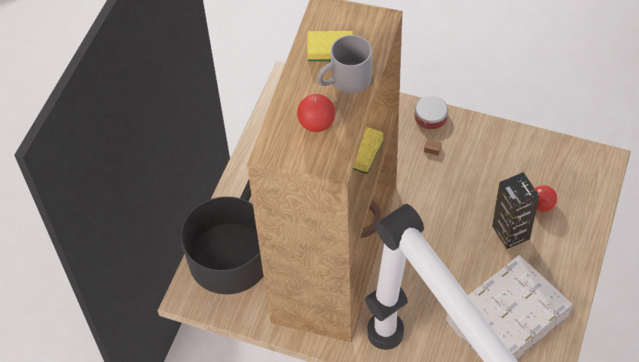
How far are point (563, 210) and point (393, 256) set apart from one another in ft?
2.305

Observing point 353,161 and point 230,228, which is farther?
point 230,228

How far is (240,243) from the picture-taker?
2.803m

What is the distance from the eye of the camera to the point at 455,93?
404.7 centimetres

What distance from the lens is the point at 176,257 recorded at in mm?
3378

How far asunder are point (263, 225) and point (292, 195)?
5.96 inches

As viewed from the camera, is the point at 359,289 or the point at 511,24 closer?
the point at 359,289

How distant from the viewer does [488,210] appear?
111.56 inches

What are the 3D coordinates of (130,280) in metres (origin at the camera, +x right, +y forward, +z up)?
(-0.492, 3.064, -0.258)

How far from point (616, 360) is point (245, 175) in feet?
4.317

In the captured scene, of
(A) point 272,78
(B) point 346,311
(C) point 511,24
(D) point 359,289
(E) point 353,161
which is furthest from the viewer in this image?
(C) point 511,24

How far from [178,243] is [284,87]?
1209 mm

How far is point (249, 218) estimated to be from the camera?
109.89 inches

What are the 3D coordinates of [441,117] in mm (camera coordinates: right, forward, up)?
(307, 2951, 160)

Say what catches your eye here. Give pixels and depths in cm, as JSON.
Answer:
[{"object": "can", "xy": [431, 112], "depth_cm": 296.0}, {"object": "mug", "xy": [349, 65], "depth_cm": 227.2}]

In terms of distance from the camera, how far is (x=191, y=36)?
3.018 m

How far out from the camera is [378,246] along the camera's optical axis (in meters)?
2.783

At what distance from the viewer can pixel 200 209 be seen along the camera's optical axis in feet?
9.003
